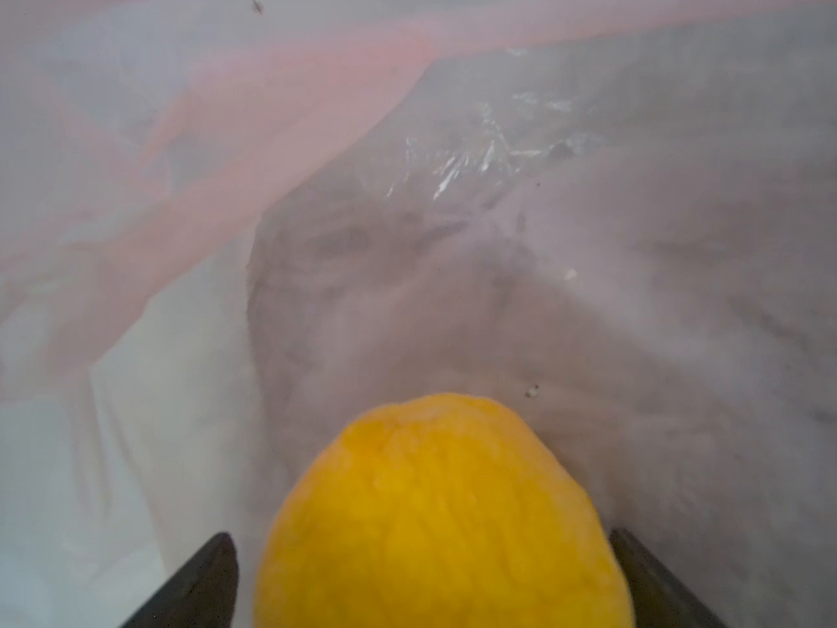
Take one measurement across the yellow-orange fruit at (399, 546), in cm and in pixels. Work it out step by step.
Physical size: about 6.1 cm
Edges: (265, 546), (609, 546)
Size in pixels = 609 - 265 = 344 px
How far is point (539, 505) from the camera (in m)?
0.072
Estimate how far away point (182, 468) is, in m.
0.154
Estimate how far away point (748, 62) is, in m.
0.098
